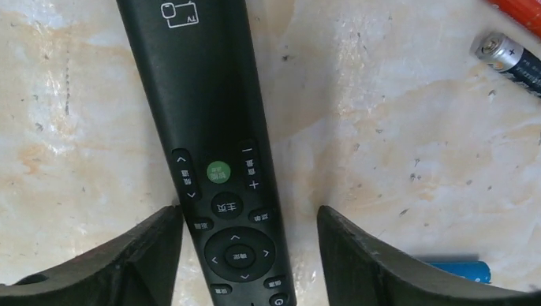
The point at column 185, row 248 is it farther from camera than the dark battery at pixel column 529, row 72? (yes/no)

Yes.

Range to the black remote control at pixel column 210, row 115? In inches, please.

4.6 inches.

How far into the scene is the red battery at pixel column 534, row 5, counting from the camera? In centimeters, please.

11.2 centimeters.

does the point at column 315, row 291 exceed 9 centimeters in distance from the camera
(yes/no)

Yes.

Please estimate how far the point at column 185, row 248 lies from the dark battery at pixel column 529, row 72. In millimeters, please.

152 millimeters.

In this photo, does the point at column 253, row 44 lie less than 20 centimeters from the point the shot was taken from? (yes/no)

Yes.

